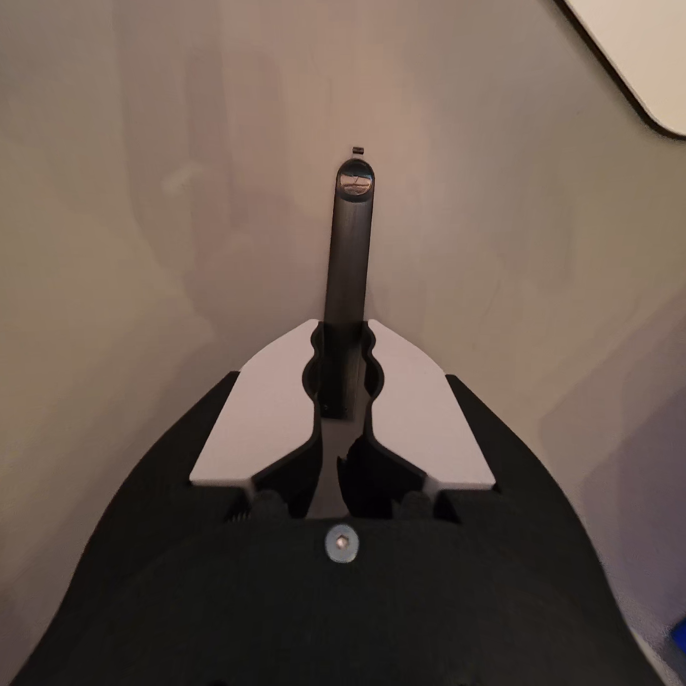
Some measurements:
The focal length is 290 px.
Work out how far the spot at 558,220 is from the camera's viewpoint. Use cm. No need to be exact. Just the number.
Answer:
14
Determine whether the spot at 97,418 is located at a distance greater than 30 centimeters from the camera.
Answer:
No
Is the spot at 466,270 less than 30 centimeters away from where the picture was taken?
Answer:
Yes
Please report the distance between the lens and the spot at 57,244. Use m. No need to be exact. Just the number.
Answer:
0.15
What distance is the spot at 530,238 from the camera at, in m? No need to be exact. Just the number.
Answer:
0.14
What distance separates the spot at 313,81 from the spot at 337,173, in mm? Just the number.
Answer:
51
